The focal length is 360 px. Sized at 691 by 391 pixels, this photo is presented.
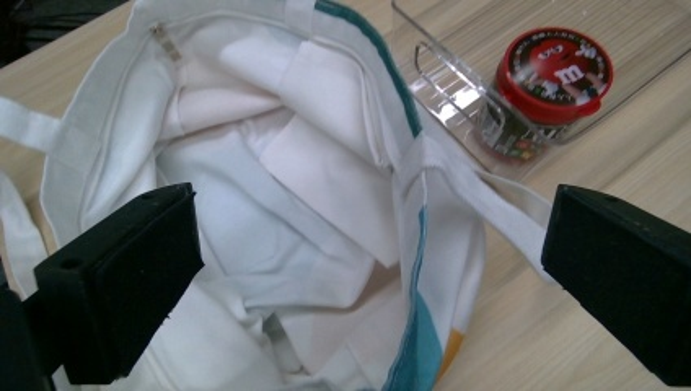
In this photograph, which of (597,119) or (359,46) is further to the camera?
(597,119)

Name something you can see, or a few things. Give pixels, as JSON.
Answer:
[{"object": "clear tray", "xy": [455, 31]}]

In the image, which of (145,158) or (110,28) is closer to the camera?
(145,158)

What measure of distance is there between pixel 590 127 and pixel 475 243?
17.9cm

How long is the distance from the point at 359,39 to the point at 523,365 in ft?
0.824

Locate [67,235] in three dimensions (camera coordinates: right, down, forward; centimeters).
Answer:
(-16.9, 2.4, 21.3)

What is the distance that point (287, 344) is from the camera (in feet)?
0.750

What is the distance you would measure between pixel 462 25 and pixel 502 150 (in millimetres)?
149

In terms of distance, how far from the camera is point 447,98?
0.312m

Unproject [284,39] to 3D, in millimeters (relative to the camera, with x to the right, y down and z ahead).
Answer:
(-50, -127, 287)

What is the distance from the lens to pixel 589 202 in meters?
0.078

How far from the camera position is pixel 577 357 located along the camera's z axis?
233 millimetres

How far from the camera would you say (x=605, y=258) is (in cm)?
7.4

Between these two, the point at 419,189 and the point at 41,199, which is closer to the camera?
the point at 419,189

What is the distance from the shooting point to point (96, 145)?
0.241m

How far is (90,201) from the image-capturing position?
235mm

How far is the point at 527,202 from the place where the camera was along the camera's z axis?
262mm

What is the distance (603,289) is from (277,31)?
11.19 inches
